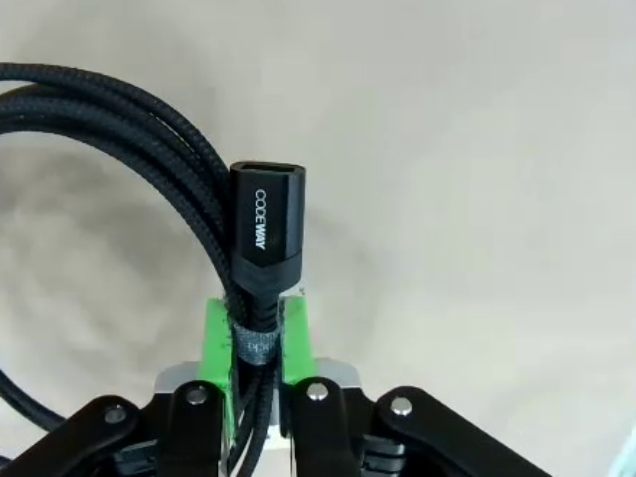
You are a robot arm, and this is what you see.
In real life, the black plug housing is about 0.03 metres long.
